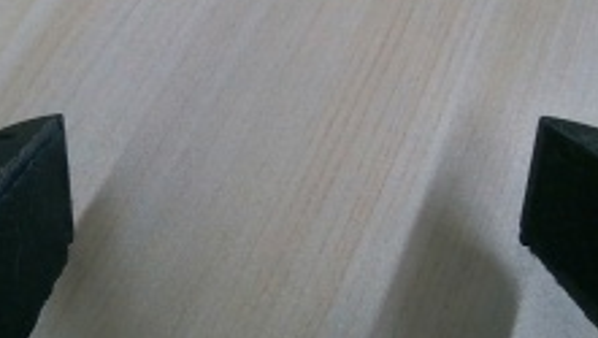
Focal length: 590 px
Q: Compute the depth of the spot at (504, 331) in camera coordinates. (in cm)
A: 11.0 cm.
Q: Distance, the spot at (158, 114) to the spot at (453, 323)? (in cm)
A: 6.7 cm.
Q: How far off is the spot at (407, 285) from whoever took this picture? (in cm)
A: 11.0 cm.
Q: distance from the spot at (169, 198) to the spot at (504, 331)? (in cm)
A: 6.4 cm.
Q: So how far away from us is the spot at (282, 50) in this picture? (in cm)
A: 12.4 cm.
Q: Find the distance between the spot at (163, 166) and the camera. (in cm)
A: 11.2 cm.
